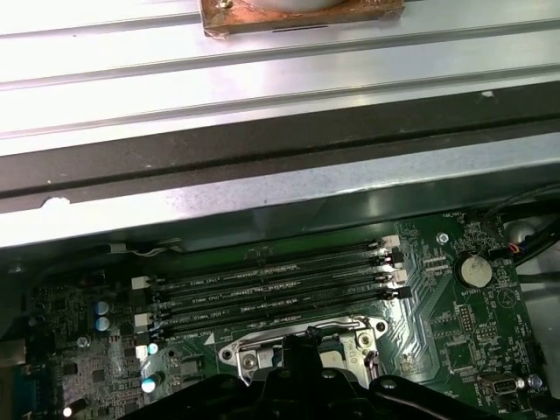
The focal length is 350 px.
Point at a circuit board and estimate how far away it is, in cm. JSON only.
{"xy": [156, 319], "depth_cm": 19.7}
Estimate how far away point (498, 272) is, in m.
0.224
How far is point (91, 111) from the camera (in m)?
0.248
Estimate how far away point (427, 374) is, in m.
0.210
